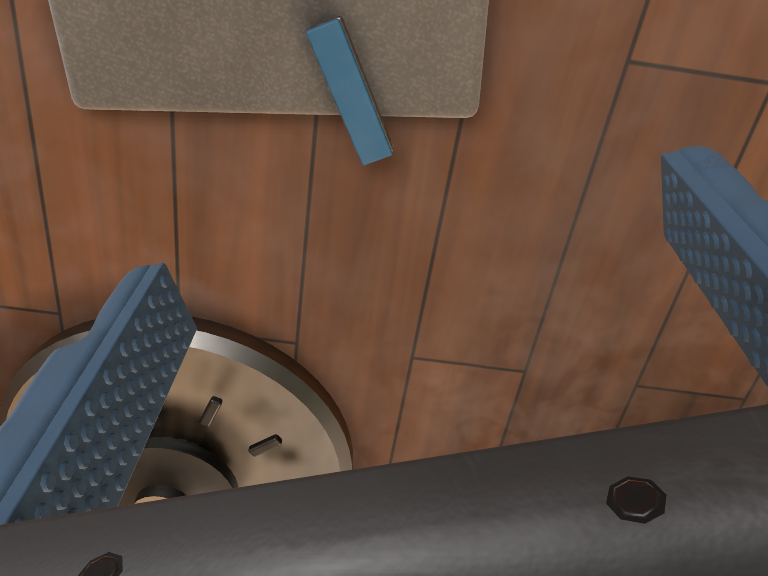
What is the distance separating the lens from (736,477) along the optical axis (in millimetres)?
56

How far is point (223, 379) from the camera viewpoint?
0.45m

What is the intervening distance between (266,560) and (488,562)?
0.02 metres

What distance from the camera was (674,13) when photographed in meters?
0.34

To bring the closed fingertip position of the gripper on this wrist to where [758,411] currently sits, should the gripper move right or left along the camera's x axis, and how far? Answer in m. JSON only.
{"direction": "right", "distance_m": 0.029}

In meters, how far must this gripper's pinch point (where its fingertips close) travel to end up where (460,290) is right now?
0.28

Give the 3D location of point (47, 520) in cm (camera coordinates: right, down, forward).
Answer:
(-3.7, 2.5, 7.3)

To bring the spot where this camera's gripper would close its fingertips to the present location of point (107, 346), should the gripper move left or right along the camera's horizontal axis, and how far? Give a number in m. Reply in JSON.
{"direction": "left", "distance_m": 0.059}

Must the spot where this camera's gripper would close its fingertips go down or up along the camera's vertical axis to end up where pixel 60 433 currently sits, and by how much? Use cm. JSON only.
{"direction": "down", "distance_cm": 3.3}

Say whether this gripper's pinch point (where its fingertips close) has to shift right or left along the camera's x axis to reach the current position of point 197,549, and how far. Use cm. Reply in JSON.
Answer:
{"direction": "left", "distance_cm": 2.3}

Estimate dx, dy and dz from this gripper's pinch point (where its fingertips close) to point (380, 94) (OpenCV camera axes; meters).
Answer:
(-0.007, -0.093, 0.200)

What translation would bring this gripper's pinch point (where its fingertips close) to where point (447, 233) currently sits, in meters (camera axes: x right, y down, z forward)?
(0.033, -0.024, 0.259)

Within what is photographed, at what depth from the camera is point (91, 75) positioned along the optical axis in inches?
13.79

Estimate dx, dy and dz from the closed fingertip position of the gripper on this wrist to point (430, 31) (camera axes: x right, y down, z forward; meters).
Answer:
(0.018, -0.119, 0.182)

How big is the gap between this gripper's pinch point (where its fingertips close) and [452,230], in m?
0.26

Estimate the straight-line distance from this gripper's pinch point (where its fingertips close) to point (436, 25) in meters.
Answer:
0.22

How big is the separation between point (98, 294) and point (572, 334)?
31.6 cm

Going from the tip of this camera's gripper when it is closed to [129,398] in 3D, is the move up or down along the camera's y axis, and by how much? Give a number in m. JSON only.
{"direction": "down", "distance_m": 0.030}

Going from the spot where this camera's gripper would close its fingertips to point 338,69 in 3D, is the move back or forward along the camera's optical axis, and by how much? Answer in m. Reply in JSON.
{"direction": "forward", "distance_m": 0.185}

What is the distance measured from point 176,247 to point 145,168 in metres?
0.05
